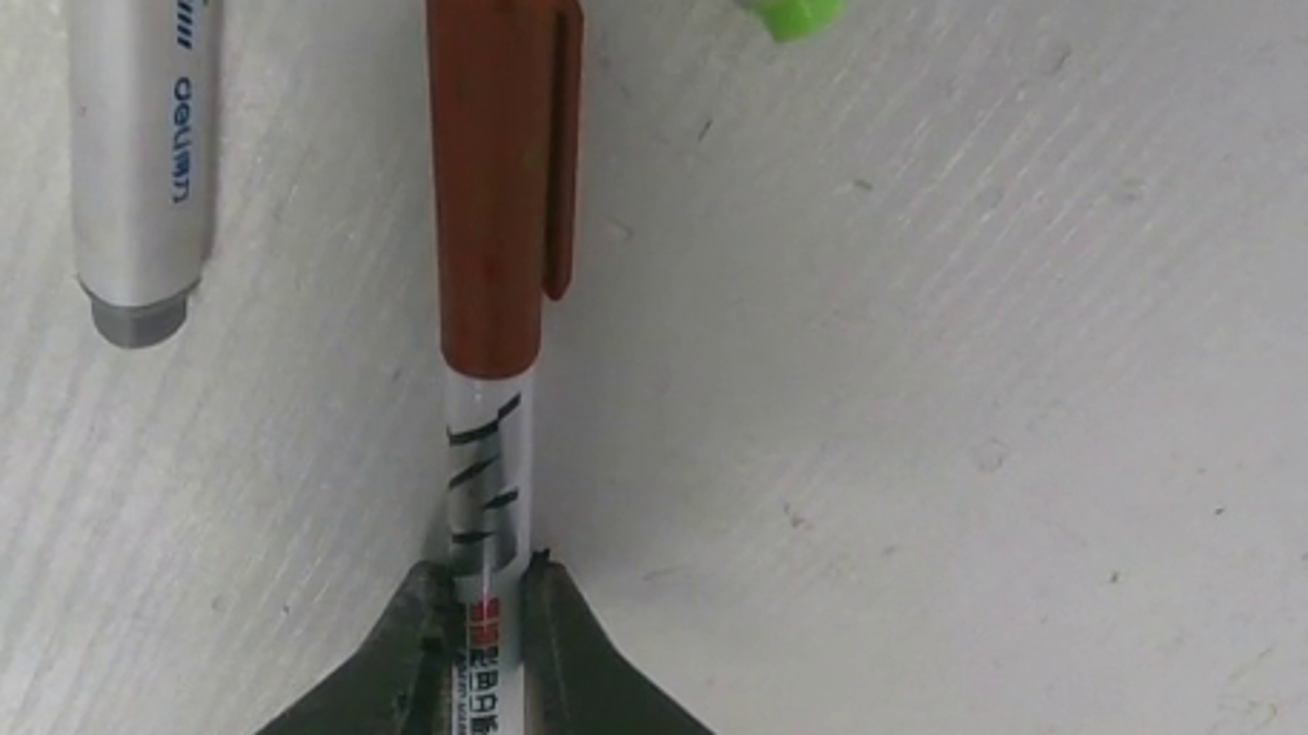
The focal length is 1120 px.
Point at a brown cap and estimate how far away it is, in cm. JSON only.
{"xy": [508, 30], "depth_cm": 10.2}
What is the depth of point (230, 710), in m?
0.163
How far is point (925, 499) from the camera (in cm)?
14.4
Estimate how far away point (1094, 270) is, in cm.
12.5
